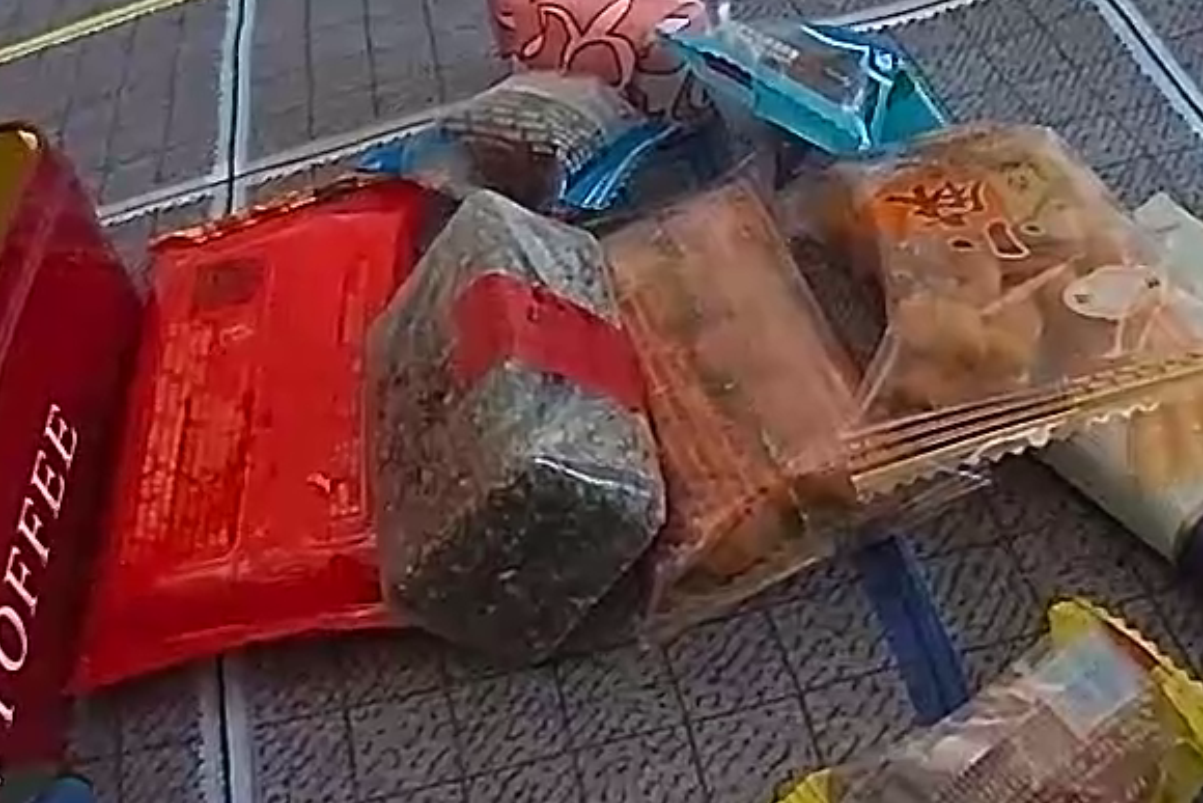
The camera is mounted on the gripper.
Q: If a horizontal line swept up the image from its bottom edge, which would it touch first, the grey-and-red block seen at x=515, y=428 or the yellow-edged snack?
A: the yellow-edged snack
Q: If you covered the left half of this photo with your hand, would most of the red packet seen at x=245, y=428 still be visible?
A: no
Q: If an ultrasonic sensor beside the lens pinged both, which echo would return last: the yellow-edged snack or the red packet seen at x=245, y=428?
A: the red packet
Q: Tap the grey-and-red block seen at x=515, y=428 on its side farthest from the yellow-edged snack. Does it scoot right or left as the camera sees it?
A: right
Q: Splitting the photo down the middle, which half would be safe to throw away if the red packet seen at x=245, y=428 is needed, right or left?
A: right
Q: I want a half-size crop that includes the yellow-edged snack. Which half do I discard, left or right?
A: left
